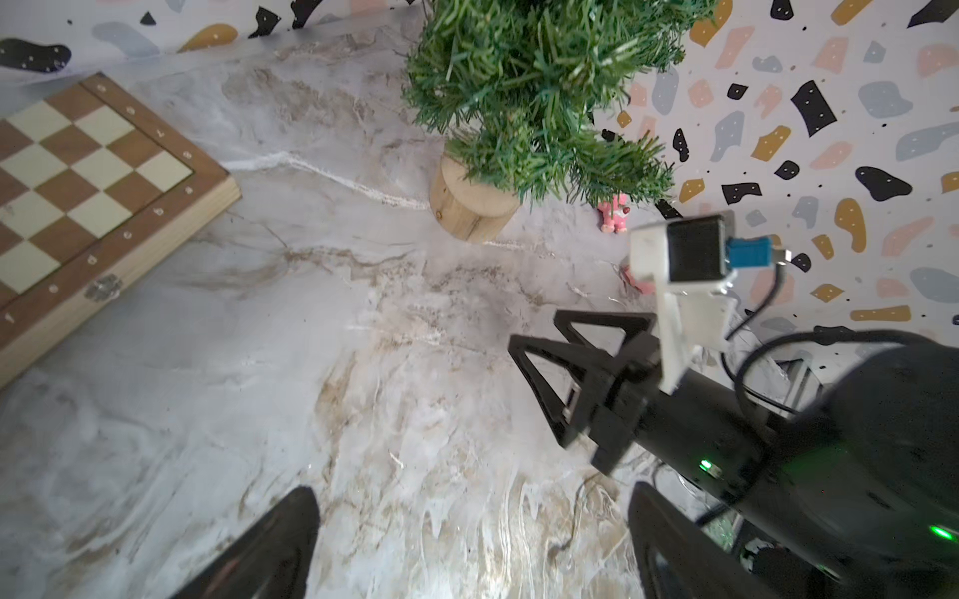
1. Do I correct left or right to get aligned with the pink figurine at (x=611, y=219)? Use a full sentence.
Compared with the jaws, the pink figurine at (x=611, y=219) is off to the right.
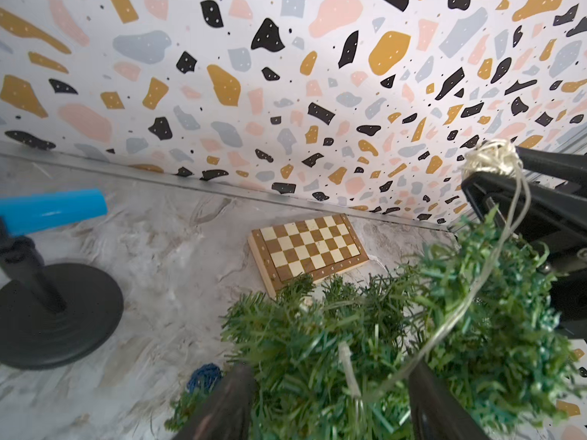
2. Do I correct left or right to get aligned with the chessboard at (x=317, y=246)? Use a full sentence.
Compared with the jaws, the chessboard is off to the left.
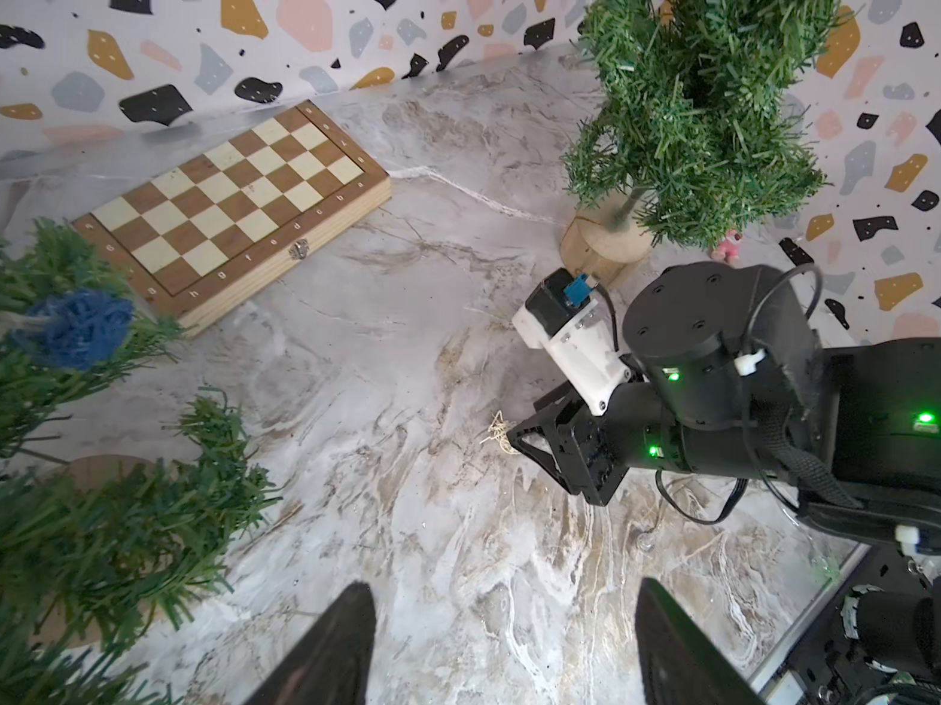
3. Do I correct left or right to get aligned with the blue woven ball? Use a full sentence.
Compared with the jaws, the blue woven ball is off to the left.
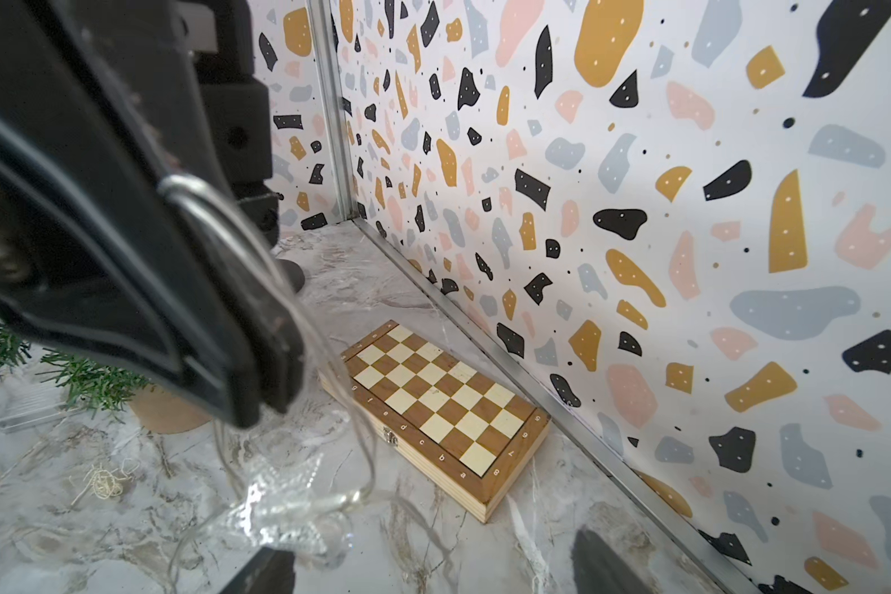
4. Do I correct left or right to get aligned with the chessboard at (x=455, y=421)? Use a full sentence.
Compared with the jaws, the chessboard is off to the right.
